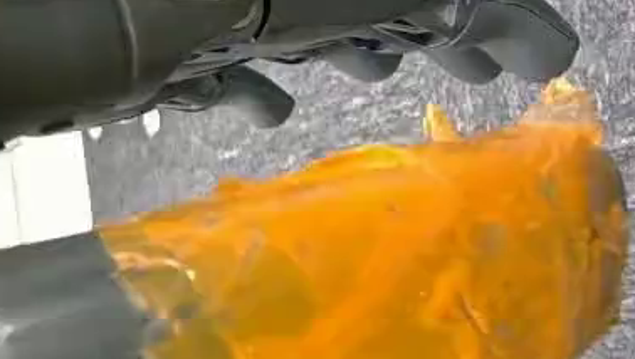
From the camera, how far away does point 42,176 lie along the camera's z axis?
1.36 m

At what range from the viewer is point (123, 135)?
1240 mm

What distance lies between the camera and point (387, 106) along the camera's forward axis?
2.651 ft

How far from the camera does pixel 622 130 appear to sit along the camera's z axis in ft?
1.98

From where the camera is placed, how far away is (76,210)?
4.517 feet
